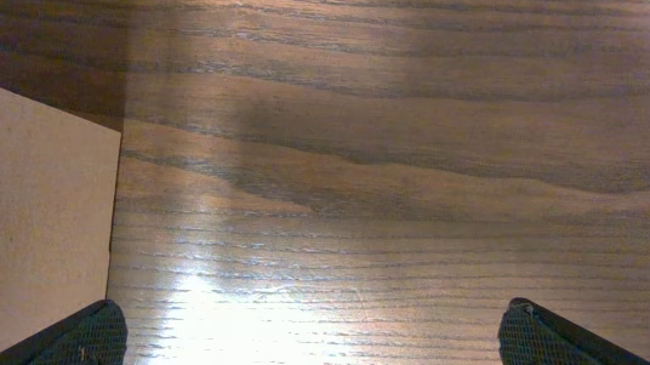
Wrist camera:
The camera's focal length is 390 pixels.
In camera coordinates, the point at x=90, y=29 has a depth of 15.0 centimeters.
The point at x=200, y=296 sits 14.8 centimeters from the camera.
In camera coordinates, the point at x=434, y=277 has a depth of 15.3 centimeters.
